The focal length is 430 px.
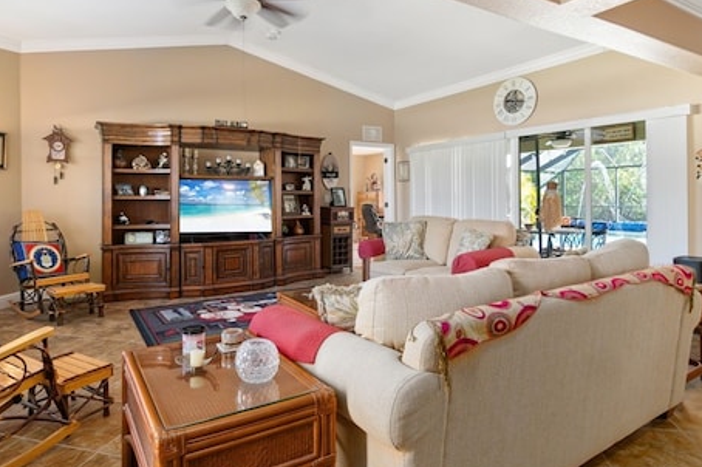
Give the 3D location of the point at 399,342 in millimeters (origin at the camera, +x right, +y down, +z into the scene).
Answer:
(164, 378, 1561)

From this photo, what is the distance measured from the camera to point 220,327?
403 centimetres

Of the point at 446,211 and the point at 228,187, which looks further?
the point at 446,211

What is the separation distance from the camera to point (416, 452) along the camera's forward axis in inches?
52.4

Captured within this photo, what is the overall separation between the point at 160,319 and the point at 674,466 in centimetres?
398

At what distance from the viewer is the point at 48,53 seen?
4.72m

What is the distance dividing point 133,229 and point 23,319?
149cm

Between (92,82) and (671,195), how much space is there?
6614 mm

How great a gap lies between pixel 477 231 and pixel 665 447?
7.88 feet

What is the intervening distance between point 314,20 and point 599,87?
11.0 feet

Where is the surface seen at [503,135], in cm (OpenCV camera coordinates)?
(202, -134, 581)

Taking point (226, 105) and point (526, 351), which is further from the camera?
point (226, 105)

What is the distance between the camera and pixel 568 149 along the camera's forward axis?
5273 mm

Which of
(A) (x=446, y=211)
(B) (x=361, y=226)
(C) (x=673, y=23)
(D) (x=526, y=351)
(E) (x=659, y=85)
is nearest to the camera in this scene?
(D) (x=526, y=351)

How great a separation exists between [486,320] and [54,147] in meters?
5.39

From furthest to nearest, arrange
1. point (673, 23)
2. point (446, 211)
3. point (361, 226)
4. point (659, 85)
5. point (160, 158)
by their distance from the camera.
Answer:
point (361, 226) > point (446, 211) > point (160, 158) > point (659, 85) > point (673, 23)

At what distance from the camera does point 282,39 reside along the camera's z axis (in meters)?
5.65

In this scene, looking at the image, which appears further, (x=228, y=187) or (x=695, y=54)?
(x=228, y=187)

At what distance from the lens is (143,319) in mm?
4207

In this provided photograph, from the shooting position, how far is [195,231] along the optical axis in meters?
5.37

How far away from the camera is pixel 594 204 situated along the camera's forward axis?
16.8 feet

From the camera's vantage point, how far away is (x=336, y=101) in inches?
270

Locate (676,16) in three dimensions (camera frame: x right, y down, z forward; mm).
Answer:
(2153, -1459, 2907)
